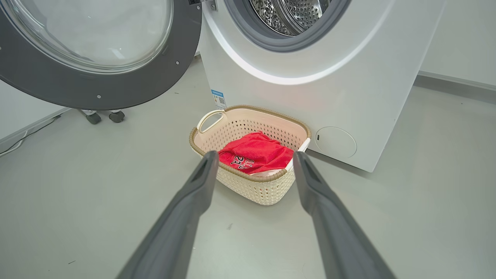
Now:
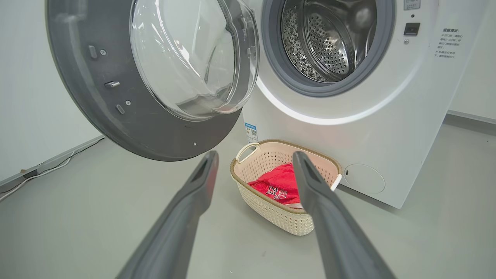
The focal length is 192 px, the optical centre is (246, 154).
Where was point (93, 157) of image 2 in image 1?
[48, 138]
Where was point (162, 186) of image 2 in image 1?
[122, 164]
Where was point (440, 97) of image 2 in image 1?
[415, 39]
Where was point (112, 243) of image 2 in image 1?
[67, 228]
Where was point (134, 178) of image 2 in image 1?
[92, 157]
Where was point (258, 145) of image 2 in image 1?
[223, 112]
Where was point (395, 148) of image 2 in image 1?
[366, 106]
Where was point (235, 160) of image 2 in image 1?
[195, 129]
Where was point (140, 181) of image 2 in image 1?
[98, 160]
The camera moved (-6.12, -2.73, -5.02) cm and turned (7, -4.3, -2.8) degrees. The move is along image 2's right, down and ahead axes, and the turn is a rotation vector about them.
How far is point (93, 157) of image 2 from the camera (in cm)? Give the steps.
In image 1: (48, 138)
Lens distortion: too large to triangulate
Depth ~ 102.9 cm
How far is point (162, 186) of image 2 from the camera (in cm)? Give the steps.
In image 1: (122, 164)
Lens distortion: small
Without the rotation = (122, 164) rotated by (-7, 4.3, 2.8) degrees = (139, 181)
Disparity in x = 139 - 162 = -23 px
Pixels from centre = 139 - 246 = -107 px
Depth = (focal length * move right - pixels from centre * move ahead) / disparity = (192 * (-6.12) - (-107) * (-5.02)) / (-23) = (-1175.04 - 537.14) / (-23) = -1712.18 / (-23) = 74.4 cm
